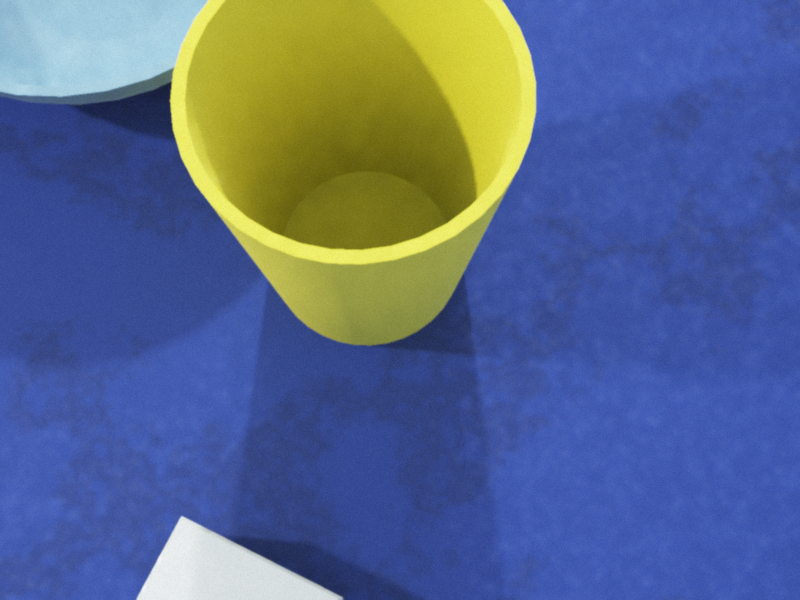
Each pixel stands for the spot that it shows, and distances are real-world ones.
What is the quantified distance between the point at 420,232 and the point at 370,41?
0.231 ft

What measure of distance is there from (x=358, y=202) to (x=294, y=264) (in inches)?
4.07

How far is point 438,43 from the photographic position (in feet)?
1.028

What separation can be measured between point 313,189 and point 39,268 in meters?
0.083

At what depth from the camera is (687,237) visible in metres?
0.379

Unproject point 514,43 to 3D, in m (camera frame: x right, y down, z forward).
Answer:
(0.025, -0.056, 0.282)

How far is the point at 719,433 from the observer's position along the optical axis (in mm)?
361

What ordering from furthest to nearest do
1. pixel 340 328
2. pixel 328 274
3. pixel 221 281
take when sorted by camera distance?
pixel 221 281, pixel 340 328, pixel 328 274

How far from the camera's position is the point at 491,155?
313 mm

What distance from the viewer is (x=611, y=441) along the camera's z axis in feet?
1.183

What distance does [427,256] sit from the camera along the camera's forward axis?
0.904ft

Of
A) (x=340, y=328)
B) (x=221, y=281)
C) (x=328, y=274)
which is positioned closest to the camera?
(x=328, y=274)

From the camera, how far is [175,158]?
15.24 inches

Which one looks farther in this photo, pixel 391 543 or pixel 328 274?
pixel 391 543

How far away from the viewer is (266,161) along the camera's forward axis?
34.5 cm

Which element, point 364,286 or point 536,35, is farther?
point 536,35

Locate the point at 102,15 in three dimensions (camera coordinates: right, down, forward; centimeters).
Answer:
(-9.1, -8.7, 39.7)

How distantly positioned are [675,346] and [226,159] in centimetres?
14.0

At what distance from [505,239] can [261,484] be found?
9.9 centimetres

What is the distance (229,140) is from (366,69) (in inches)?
1.69

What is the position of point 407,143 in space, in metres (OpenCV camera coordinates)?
(0.002, -0.044, 0.362)

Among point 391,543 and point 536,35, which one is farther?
point 536,35

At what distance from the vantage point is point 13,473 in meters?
0.358
